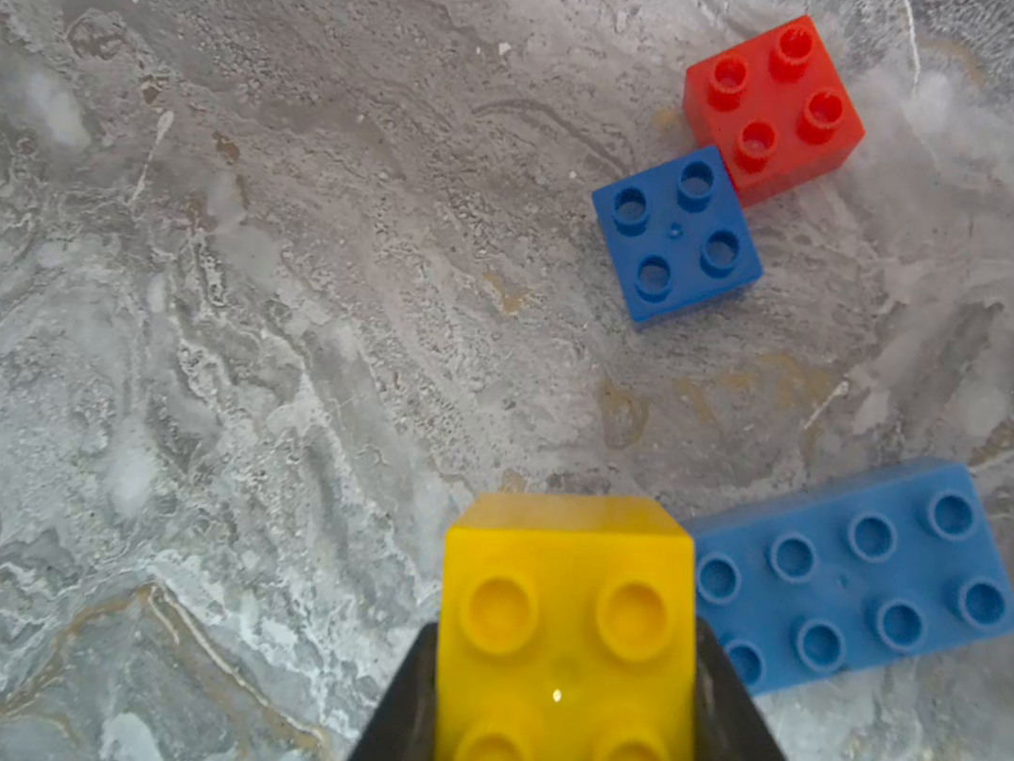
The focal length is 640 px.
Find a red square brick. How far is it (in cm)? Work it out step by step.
Pixel: (777, 105)
Edge pixels: (703, 146), (841, 80)
Apparent size = √((841 - 703)² + (146 - 80)²) = 153 px
Physical size ≈ 3.5 cm
Distance from the camera = focal length · physical size / apparent size = 640 · 3.5 / 153 = 14.6 cm
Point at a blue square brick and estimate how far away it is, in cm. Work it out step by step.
Pixel: (678, 232)
Edge pixels: (652, 167), (701, 303)
Apparent size = √((701 - 652)² + (303 - 167)²) = 145 px
Physical size ≈ 3.2 cm
Distance from the camera = focal length · physical size / apparent size = 640 · 3.2 / 145 = 14.1 cm
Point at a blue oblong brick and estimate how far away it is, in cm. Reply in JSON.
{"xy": [856, 578], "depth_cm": 13.4}
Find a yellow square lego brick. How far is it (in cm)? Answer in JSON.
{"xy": [564, 593], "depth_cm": 7.8}
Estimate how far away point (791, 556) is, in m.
0.137
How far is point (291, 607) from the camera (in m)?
0.167
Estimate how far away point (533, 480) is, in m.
0.163
